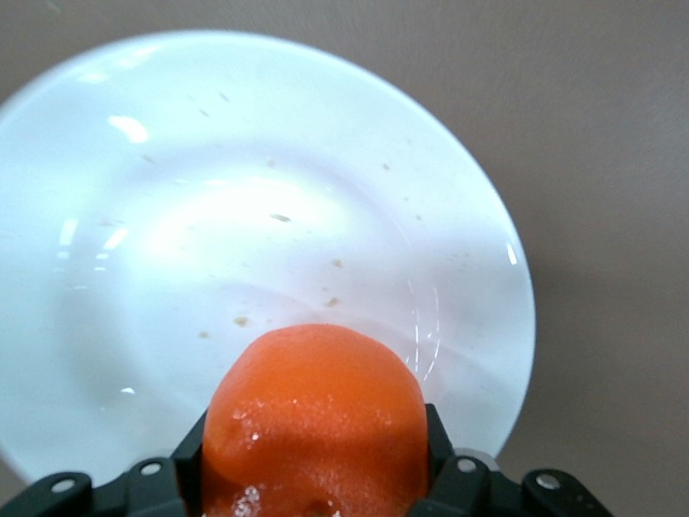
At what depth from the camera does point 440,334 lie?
0.186 m

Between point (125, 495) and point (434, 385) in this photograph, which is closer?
point (125, 495)

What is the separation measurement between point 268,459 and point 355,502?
0.95 inches

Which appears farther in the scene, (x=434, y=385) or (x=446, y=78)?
(x=434, y=385)

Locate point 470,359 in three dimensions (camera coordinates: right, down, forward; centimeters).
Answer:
(5.4, 4.2, 18.2)

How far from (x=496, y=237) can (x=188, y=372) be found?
0.152 metres

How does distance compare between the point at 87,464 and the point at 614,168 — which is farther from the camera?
the point at 87,464

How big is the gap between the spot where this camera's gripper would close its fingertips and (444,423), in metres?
0.062

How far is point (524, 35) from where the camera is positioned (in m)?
0.155

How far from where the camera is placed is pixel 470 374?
0.603 feet

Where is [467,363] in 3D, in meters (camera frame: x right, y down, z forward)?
(0.053, 0.044, 0.184)

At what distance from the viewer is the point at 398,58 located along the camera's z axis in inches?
6.19

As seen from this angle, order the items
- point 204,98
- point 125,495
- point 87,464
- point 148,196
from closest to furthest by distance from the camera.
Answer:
point 125,495
point 204,98
point 148,196
point 87,464

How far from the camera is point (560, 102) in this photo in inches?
6.36

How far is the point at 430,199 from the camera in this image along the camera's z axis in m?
0.161

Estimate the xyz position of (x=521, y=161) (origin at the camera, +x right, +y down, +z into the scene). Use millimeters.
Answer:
(70, -41, 168)

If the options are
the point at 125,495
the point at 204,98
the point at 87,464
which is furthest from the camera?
the point at 87,464

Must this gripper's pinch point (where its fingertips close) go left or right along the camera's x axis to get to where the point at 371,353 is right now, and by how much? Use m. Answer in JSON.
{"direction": "right", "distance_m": 0.018}

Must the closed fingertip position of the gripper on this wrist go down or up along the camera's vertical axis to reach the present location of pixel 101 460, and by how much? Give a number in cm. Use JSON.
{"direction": "down", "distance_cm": 2.9}

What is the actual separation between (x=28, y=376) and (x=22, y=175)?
90 mm

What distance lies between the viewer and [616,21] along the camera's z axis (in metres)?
0.153

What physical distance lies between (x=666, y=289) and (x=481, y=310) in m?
0.087

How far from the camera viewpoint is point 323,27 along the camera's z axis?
0.154 meters

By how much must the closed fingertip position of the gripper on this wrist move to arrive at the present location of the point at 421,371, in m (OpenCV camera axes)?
(0.045, -0.012, 0.031)

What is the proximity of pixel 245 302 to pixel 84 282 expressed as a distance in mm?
68

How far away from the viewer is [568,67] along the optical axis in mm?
158

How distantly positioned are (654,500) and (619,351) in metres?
0.095
